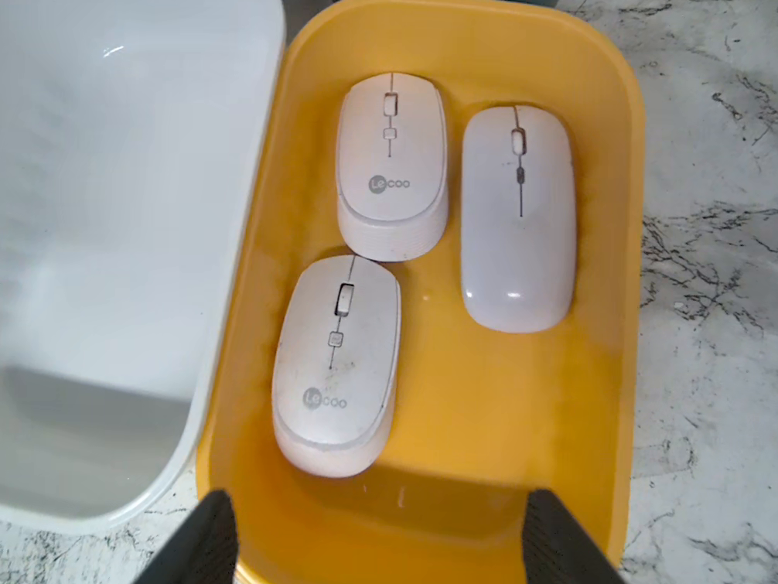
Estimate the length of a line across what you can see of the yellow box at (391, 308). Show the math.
Real size ≈ 16.0 cm
Endpoints: (235, 277), (636, 357)
Size in the image = √((636 - 235)² + (357 - 277)²) = 409 px
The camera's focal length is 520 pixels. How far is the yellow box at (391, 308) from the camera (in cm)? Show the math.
Depth = focal length · real size / size in the image = 520 · 16.0 / 409 = 20.3 cm
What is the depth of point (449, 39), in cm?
25.1
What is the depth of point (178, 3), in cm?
28.6
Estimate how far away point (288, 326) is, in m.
0.251
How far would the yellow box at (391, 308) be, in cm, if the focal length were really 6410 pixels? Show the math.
Depth = focal length · real size / size in the image = 6410 · 16.0 / 409 = 250.8 cm
